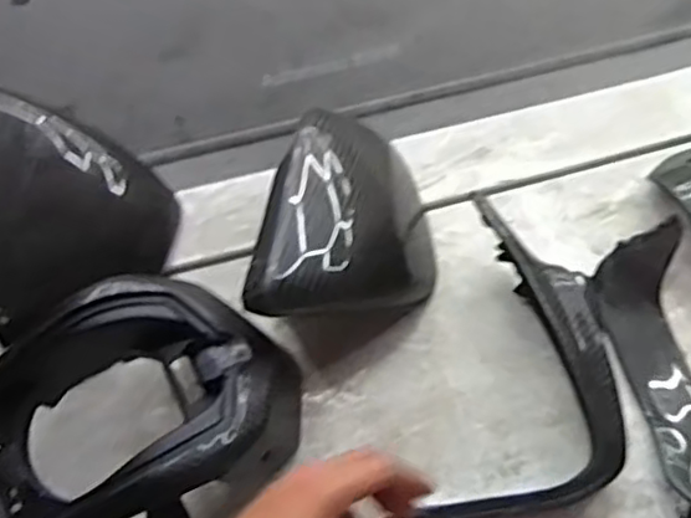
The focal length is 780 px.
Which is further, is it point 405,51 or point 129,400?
point 405,51

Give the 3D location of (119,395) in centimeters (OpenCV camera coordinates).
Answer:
(-17.9, 11.1, 65.1)

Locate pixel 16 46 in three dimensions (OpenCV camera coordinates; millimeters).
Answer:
(-288, -188, 744)

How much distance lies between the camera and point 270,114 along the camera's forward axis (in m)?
0.755

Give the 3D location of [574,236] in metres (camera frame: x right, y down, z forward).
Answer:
(0.206, -0.020, 0.676)

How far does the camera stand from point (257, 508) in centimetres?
41.5

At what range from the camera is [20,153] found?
63.0cm

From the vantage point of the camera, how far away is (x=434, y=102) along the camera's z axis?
756 millimetres

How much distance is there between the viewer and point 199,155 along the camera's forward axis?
753mm

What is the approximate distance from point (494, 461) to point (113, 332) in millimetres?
300

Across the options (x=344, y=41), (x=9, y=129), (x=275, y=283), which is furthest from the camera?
(x=344, y=41)

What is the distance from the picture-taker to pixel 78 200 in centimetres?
65.7

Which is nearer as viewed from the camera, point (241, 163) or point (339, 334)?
point (339, 334)

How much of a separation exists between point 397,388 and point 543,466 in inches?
5.20

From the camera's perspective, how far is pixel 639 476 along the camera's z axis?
0.578 meters

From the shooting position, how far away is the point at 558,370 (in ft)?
2.035

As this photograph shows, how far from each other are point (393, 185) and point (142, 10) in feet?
0.885

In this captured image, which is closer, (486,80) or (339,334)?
(339,334)

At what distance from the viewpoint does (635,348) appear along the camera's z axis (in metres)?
0.624

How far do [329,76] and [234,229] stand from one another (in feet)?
0.571

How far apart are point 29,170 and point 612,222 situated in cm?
48.5

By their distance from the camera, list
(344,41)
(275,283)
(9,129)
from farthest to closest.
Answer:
(344,41)
(9,129)
(275,283)

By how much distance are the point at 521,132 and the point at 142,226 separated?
352mm
